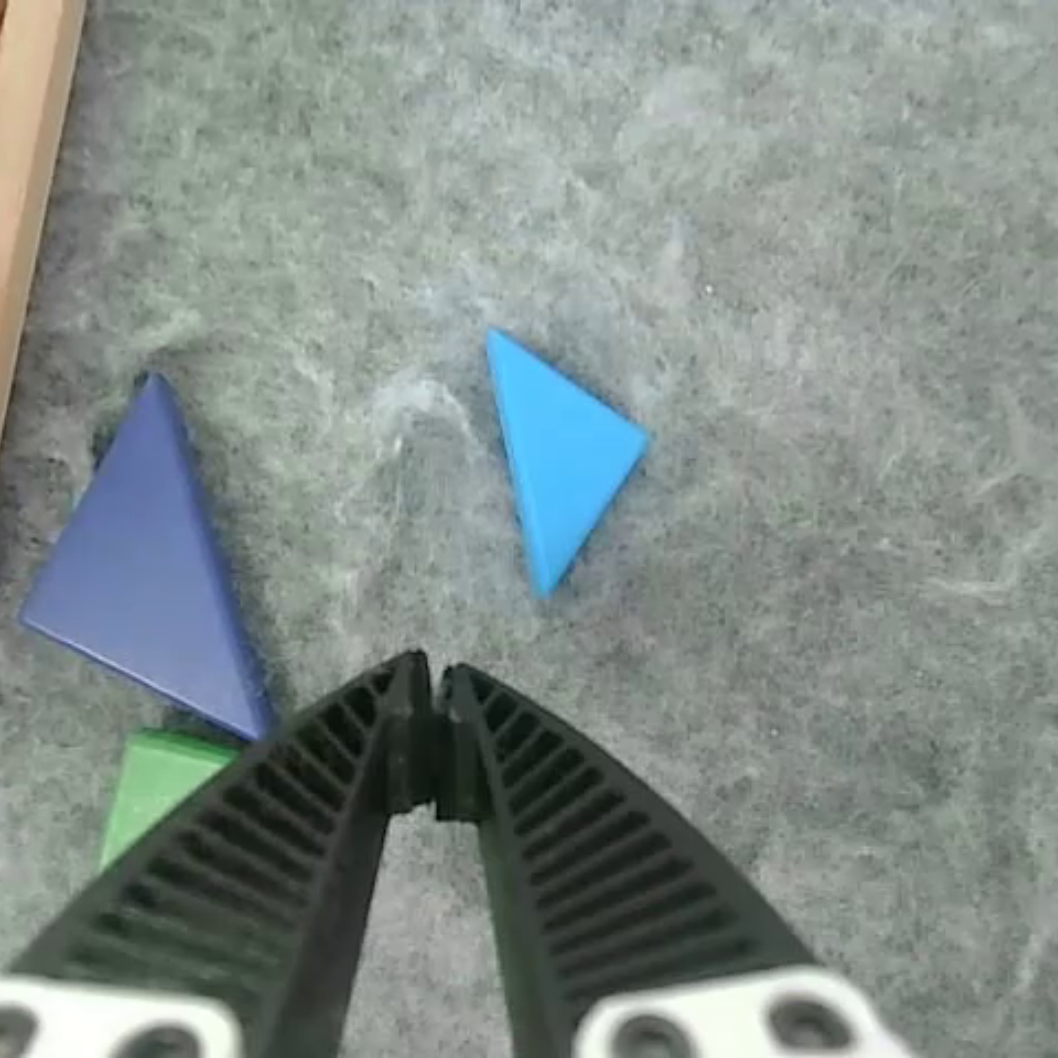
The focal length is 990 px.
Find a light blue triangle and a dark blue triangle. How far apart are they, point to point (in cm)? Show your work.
Light blue triangle: pixel (571, 450), depth ≈ 17.5 cm
Dark blue triangle: pixel (131, 589), depth ≈ 16.8 cm
Difference across the image ≈ 7.9 cm
Depth difference = 17.5 - 16.8 = 0.7 cm
Distance = sqrt(difference across the image^2 + depth difference^2) = sqrt(7.9^2 + 0.7^2) = 7.9 cm
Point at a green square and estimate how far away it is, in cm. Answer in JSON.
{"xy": [166, 765], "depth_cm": 16.5}
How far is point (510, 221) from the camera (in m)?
0.185
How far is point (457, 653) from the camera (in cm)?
17.9
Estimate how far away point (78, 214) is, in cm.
18.0
